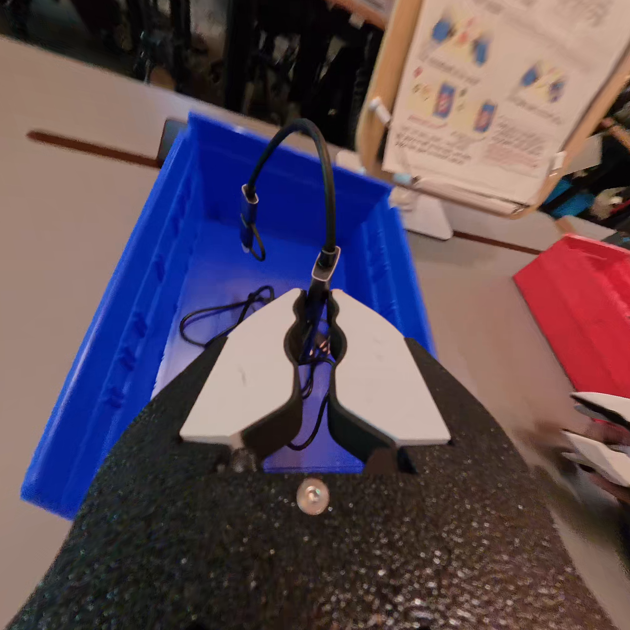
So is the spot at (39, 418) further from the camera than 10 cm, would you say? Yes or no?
Yes.
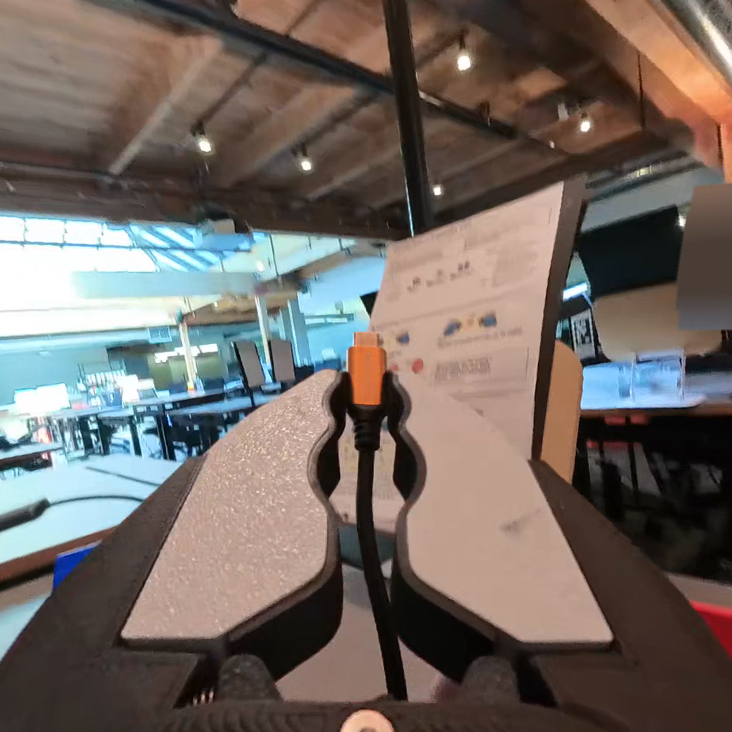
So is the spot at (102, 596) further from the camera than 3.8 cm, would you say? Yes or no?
Yes.
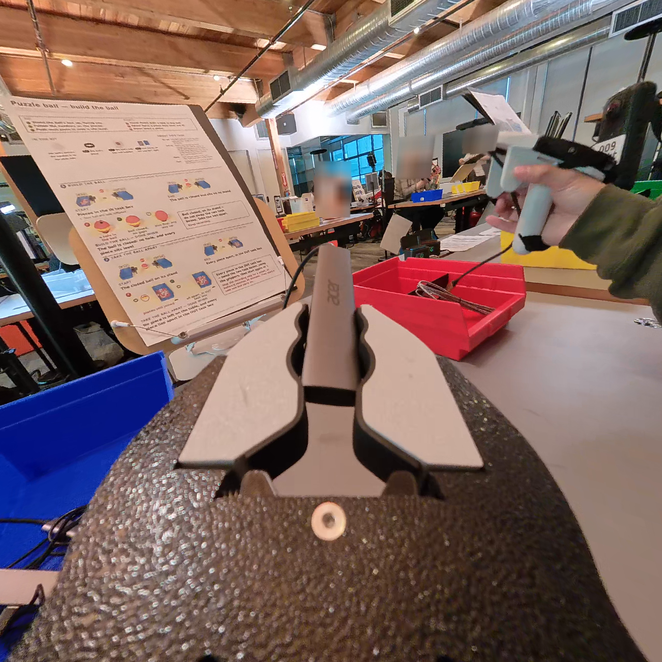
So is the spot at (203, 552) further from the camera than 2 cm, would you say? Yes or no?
Yes.
